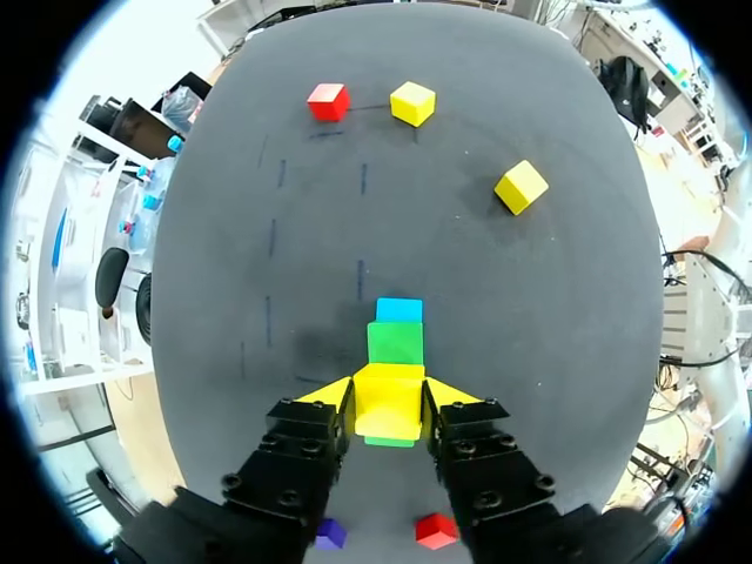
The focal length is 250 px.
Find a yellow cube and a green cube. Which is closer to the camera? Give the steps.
Yellow cube: at (414, 102), depth ~ 17.0 cm
Green cube: at (395, 343), depth ~ 13.1 cm
Depths: 13.1 < 17.0
Closer to the camera: green cube
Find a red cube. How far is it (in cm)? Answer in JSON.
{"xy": [327, 100], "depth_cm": 17.9}
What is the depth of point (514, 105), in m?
0.195
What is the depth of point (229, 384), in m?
0.199
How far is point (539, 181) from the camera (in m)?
0.157
